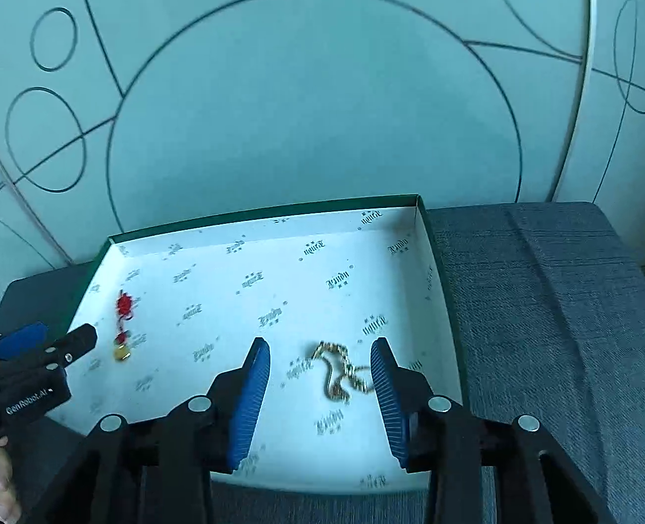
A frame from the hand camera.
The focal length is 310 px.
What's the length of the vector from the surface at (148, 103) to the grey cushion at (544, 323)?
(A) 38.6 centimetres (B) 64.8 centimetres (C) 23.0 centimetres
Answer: A
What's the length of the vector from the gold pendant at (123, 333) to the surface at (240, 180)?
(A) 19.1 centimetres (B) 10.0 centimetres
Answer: A
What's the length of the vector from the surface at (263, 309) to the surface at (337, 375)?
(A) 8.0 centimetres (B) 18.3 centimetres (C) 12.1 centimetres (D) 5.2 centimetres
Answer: A
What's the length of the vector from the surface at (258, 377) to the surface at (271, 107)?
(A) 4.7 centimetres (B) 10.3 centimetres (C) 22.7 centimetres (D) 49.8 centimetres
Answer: C
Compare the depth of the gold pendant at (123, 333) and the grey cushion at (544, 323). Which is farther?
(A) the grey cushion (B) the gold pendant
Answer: B
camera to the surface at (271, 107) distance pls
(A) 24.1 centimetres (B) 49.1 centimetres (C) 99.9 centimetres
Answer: A
